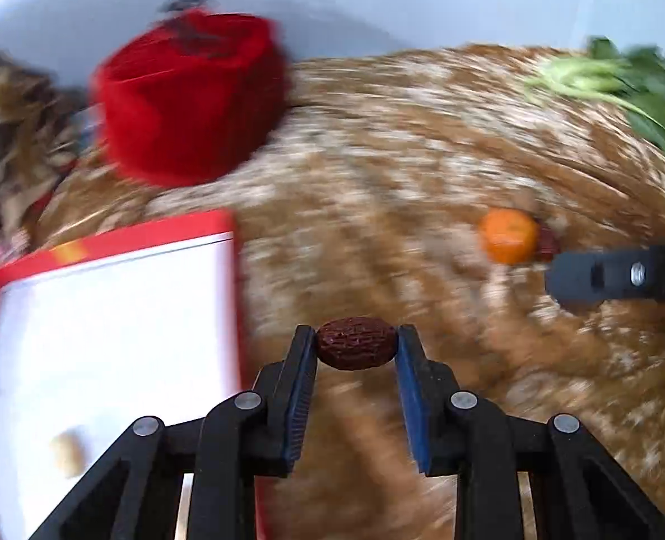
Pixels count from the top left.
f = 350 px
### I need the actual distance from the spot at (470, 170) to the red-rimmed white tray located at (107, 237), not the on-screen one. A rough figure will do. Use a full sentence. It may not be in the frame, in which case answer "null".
The real-world distance between the spot at (470, 170) and the red-rimmed white tray located at (107, 237) is approximately 26 centimeters.

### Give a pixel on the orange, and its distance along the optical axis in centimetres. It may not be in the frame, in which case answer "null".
(508, 235), 18 centimeters

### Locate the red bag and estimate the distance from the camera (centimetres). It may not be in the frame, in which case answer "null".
(193, 97), 19 centimeters

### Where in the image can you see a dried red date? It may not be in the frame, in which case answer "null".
(353, 343)

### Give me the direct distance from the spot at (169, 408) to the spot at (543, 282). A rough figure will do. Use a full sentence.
The spot at (169, 408) and the spot at (543, 282) are 23 centimeters apart.

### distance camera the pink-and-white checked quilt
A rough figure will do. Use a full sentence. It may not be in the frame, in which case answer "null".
null

